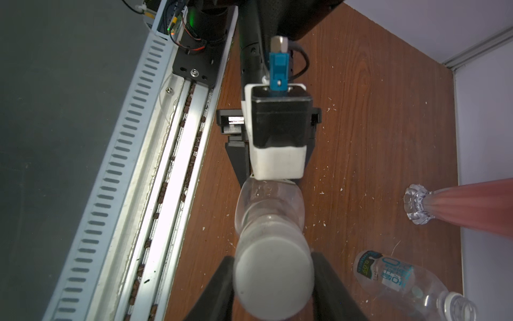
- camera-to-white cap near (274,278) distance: 3.2 inches
